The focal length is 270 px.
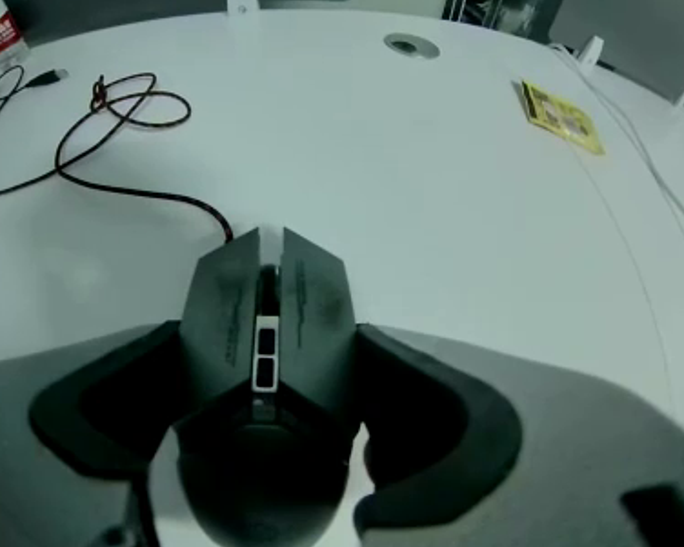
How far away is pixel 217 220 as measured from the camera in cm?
13.6

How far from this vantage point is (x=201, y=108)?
0.163m

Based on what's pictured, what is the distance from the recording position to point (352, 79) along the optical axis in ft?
0.665

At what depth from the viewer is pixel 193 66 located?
0.180 meters

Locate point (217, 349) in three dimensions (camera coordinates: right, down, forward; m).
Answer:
(-0.042, 0.029, 0.092)

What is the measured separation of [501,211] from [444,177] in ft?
0.142

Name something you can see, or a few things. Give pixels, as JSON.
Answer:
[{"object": "yellow packet", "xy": [561, 117]}, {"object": "dark wired computer mouse", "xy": [264, 371]}]

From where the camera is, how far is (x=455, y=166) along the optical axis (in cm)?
18.2

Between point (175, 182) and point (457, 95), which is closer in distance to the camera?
point (175, 182)

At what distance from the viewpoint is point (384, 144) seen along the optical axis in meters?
0.178

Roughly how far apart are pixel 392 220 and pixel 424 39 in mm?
275

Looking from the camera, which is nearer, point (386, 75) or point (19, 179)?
point (19, 179)

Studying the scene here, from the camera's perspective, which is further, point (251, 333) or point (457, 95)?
point (457, 95)

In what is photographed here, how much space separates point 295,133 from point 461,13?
55.6cm

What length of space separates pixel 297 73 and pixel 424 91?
11.6 centimetres

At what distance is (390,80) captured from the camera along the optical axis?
0.210 meters

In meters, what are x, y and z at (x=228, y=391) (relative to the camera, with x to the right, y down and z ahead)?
(-0.033, 0.039, 0.083)

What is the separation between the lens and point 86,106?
14.2 cm
